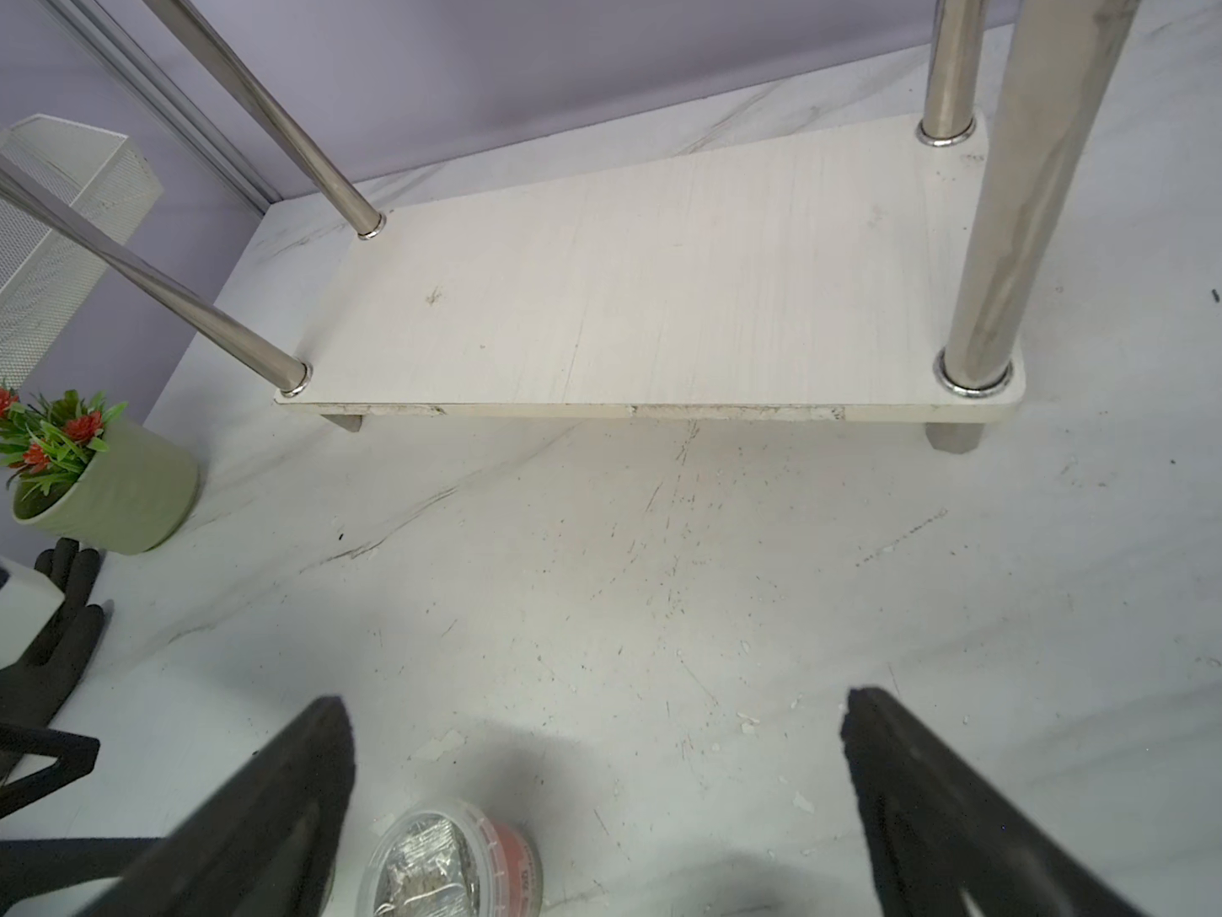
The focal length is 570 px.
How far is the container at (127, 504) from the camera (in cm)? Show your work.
Actual size ≈ 9.0 cm
Edges: (86, 465), (149, 548)
Apparent size = √((149 - 86)² + (548 - 465)²) = 104 px
Distance from the camera = focal length · actual size / apparent size = 570 · 9.0 / 104 = 49.3 cm
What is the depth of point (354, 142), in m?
0.723
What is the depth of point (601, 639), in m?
0.334
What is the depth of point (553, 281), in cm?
40.3
